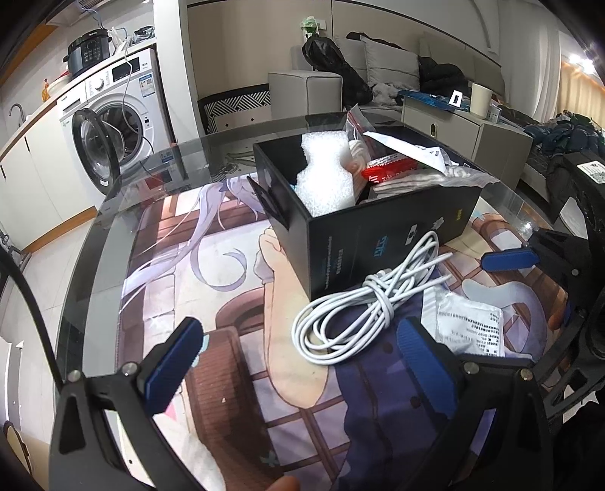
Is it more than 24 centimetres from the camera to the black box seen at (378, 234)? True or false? False
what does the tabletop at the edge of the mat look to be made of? It looks like clear glass.
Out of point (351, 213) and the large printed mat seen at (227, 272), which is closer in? Should be point (351, 213).
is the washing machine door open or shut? wide open
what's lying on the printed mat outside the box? A bundled white cable and a small white packet with printed text are on the mat.
